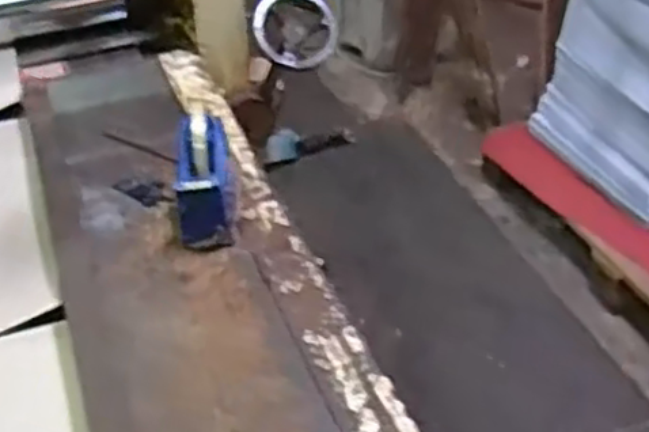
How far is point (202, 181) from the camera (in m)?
1.018
